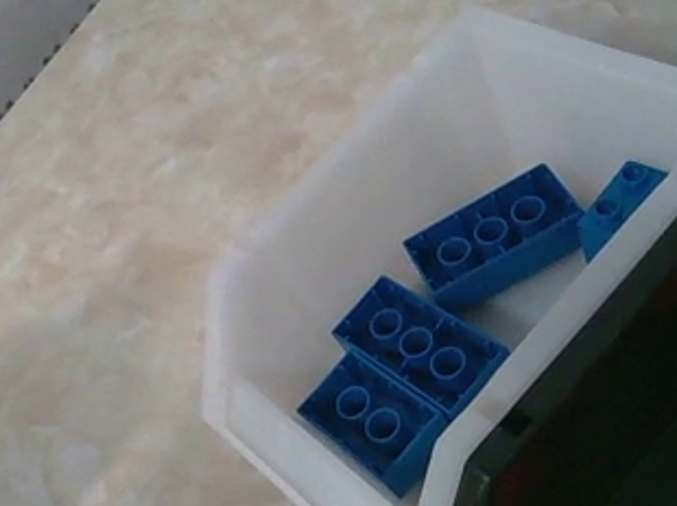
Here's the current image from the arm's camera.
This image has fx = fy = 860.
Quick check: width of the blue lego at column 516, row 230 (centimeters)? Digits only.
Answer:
3.6
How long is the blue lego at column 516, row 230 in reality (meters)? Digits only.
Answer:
0.064
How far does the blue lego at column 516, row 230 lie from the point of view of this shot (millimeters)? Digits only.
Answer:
336
